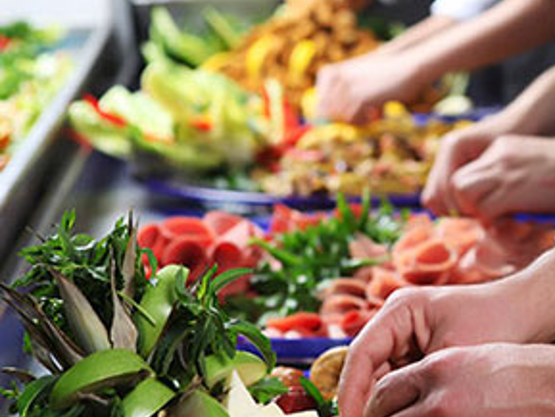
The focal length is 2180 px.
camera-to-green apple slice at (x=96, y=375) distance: 1.5 meters
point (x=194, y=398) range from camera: 1.6 meters
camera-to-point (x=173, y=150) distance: 2.7 meters
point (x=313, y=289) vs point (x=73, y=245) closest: point (x=73, y=245)
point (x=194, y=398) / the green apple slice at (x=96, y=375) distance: 0.1 meters
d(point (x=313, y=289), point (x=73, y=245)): 0.6 meters
